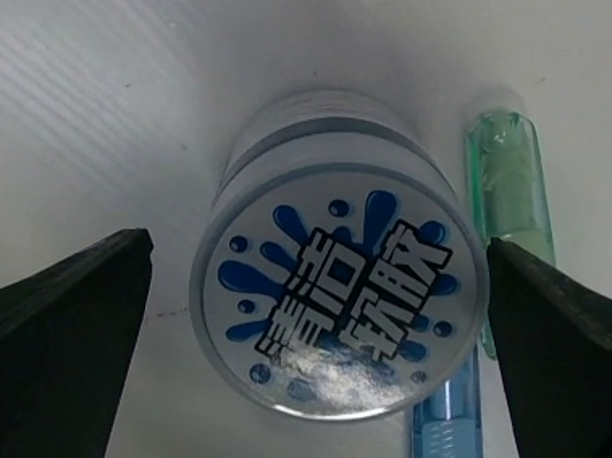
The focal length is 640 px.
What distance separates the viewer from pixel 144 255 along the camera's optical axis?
15.2 centimetres

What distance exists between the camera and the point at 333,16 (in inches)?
6.95

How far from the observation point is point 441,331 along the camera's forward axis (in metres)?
0.138

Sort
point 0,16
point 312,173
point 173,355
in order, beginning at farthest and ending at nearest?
1. point 173,355
2. point 0,16
3. point 312,173

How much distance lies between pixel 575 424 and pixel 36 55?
0.541ft

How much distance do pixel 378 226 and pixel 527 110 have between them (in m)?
0.088

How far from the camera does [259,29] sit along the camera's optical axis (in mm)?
178

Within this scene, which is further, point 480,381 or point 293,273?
point 480,381

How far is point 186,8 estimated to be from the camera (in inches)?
6.90

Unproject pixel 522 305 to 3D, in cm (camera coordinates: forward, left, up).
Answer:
(11.8, -4.0, -1.4)

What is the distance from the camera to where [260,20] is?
177 millimetres

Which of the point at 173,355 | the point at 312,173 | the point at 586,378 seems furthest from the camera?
the point at 173,355

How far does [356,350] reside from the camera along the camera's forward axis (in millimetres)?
139

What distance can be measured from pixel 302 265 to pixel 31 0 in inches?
4.40

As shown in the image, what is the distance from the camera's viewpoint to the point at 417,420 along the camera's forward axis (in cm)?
22.2

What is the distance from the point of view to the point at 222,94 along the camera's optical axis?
0.185 meters

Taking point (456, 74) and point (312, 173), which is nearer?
point (312, 173)

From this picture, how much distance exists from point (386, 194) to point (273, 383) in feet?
0.162

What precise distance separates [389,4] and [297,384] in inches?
4.20

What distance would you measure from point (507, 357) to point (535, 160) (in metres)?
0.081

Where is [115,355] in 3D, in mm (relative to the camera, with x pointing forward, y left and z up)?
(134, 39, -26)

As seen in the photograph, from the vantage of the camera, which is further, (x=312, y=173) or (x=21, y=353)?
(x=312, y=173)

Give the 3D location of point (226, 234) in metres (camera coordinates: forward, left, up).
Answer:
(0.129, 0.016, -0.001)
